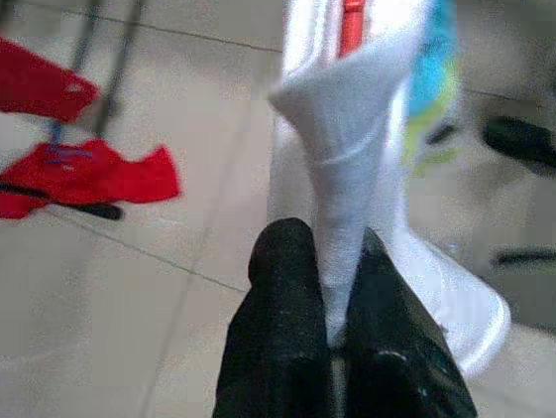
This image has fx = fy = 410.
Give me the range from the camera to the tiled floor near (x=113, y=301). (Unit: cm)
91.8 centimetres.

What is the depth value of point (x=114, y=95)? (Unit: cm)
99.7 centimetres.

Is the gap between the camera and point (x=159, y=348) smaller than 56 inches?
Yes.

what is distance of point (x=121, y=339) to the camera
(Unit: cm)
90.1 centimetres.

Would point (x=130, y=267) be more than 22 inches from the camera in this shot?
Yes.

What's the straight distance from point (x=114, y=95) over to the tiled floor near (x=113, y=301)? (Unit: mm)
498 millimetres.

